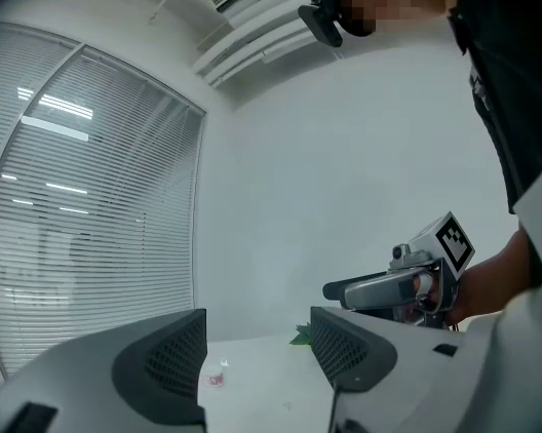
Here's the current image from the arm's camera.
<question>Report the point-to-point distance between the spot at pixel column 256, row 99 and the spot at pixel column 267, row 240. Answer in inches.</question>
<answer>~52.9 inches</answer>
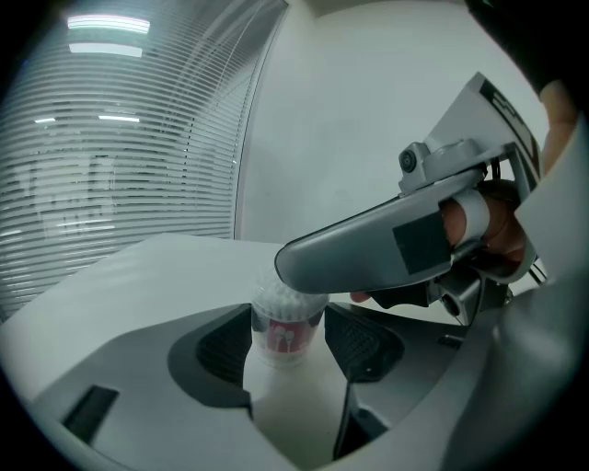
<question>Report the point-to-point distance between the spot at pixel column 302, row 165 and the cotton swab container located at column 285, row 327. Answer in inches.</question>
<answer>~23.8 inches</answer>
